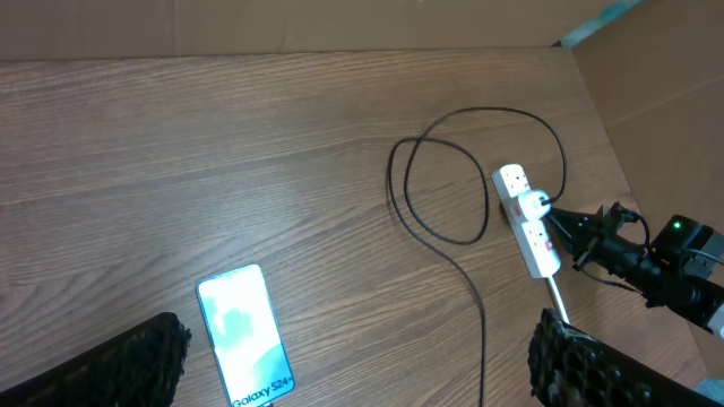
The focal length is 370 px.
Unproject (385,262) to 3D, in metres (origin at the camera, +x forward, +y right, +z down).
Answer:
(0.547, 0.032, 0.087)

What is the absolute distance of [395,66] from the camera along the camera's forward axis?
2.150ft

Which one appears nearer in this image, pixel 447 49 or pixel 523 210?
pixel 523 210

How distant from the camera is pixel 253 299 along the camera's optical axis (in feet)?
1.476

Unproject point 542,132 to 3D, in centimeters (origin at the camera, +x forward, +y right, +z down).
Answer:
(78.3, 38.3, -15.3)

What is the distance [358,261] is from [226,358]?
20.8 centimetres

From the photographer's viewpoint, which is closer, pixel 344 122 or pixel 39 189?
pixel 39 189

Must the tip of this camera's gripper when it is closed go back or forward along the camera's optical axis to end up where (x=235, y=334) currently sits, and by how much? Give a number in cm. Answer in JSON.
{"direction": "forward", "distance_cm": 33.7}

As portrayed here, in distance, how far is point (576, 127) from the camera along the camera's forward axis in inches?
33.11

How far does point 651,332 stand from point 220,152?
2.995ft

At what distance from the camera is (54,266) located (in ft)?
1.261

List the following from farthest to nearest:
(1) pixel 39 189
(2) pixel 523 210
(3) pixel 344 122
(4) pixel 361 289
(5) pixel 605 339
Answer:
(5) pixel 605 339 > (2) pixel 523 210 > (3) pixel 344 122 > (4) pixel 361 289 > (1) pixel 39 189

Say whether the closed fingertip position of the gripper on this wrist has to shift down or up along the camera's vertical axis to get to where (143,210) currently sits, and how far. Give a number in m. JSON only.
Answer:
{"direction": "up", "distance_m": 0.026}

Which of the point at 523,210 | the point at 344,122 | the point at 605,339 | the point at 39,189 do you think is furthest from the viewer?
the point at 605,339

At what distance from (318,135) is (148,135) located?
0.224 meters

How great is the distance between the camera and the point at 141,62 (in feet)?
1.558

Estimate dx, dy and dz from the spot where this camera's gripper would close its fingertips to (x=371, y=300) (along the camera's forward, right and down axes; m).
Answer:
(0.428, 0.013, 0.103)

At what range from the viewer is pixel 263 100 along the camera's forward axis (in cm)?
53.2

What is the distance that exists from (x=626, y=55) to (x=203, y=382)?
1.018 metres

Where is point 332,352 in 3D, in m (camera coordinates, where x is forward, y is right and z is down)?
(0.481, -0.041, 0.194)

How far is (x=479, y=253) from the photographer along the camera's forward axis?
24.66 inches

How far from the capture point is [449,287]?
0.584 metres

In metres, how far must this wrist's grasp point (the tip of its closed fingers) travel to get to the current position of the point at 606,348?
0.055

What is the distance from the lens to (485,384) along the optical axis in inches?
22.34

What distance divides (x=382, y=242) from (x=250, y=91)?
29.3 centimetres

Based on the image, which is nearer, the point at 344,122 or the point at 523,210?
the point at 344,122

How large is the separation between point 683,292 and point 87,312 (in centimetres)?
73.2
